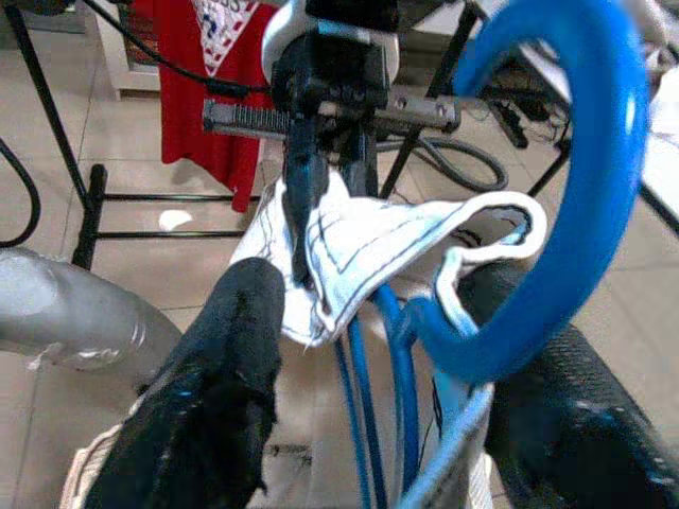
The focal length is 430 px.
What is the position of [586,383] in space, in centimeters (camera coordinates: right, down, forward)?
(3.4, 1.8, 5.8)

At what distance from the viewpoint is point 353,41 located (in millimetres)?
182

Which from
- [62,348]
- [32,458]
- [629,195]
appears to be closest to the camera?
[629,195]

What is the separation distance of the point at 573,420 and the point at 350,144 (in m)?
0.150

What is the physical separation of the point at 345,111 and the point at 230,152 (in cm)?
88.7

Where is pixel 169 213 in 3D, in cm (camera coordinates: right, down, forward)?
(-45.5, -9.7, 114.4)

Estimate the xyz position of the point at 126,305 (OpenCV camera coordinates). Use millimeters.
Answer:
(-236, 62, 473)

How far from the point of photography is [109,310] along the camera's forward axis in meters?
0.446

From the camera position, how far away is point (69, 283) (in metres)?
0.404

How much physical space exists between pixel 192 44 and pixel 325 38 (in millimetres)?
820

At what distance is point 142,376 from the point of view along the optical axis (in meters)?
0.531

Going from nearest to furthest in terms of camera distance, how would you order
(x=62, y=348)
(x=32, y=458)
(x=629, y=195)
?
(x=629, y=195) < (x=62, y=348) < (x=32, y=458)

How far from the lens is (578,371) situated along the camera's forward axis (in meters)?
0.060

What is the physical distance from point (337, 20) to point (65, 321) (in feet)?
1.221

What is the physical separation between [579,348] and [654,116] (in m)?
0.712

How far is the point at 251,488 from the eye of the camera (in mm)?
68

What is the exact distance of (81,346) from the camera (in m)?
0.421

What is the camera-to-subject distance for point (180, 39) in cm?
86.9

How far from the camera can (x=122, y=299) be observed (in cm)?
47.2

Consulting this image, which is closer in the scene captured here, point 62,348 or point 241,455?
point 241,455

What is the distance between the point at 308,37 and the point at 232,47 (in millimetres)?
720

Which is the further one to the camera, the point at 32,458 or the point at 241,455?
the point at 32,458

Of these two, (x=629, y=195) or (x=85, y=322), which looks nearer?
(x=629, y=195)
